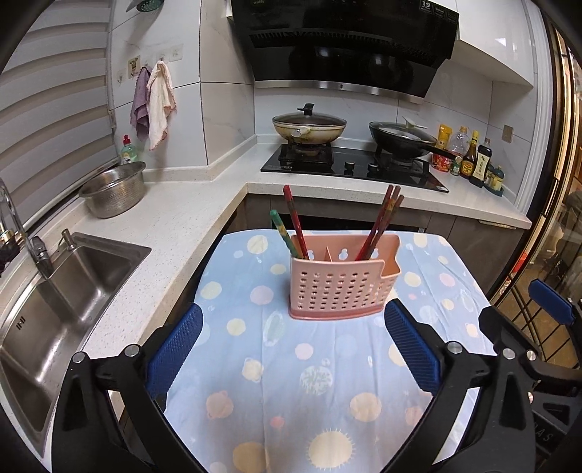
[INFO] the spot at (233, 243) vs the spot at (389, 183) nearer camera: the spot at (233, 243)
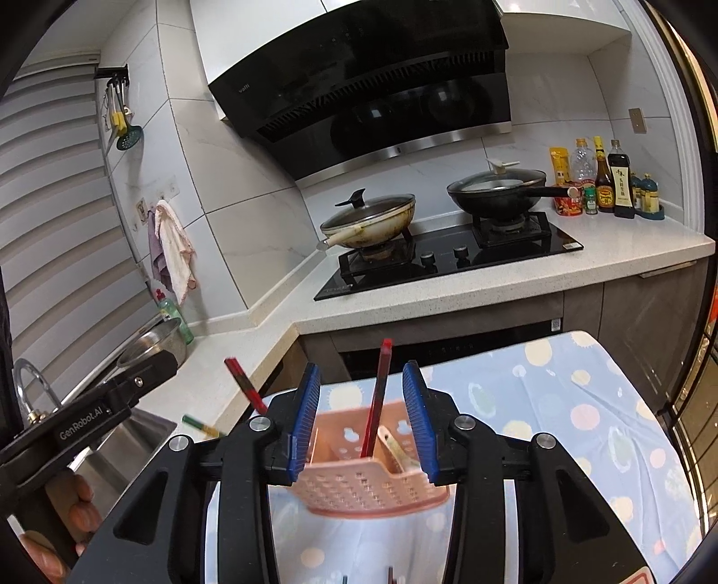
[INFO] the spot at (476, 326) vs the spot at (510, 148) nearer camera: the spot at (476, 326)
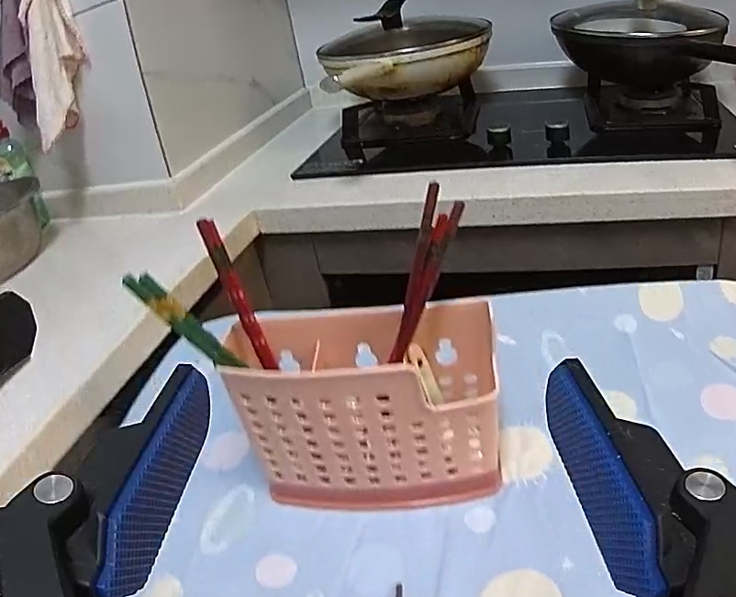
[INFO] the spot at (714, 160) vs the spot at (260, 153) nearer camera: the spot at (714, 160)
